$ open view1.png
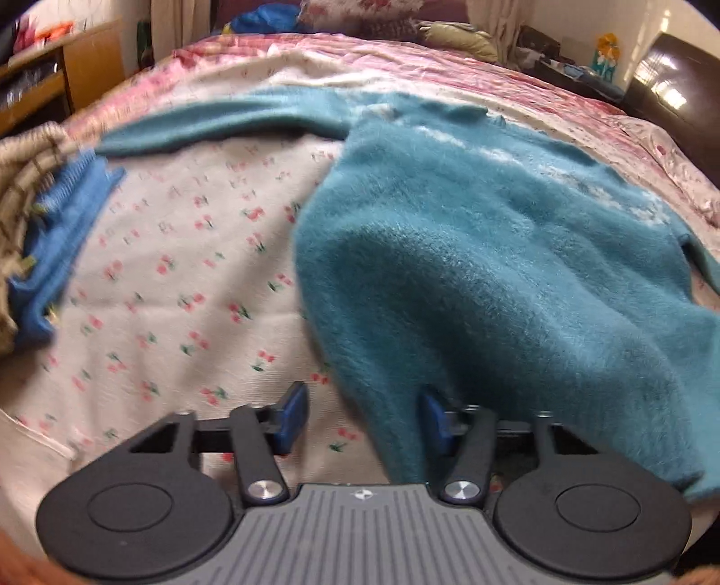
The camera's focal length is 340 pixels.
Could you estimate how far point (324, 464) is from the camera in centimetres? around 14.4cm
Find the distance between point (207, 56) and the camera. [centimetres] around 63.1cm
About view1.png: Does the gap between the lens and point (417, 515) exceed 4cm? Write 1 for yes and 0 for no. 1
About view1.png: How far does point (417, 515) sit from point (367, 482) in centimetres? around 9.8cm
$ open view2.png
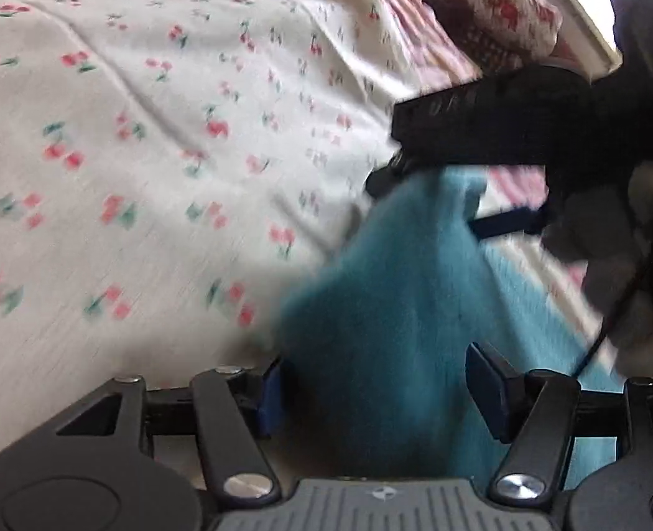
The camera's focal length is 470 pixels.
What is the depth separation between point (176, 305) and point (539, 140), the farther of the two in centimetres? around 3.0cm
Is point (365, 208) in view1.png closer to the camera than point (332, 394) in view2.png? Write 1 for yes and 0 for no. 0
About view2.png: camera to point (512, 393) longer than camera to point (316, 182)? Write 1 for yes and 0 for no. 0
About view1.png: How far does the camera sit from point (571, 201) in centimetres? around 27.5cm
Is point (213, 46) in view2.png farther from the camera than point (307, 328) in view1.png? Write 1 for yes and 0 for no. 1
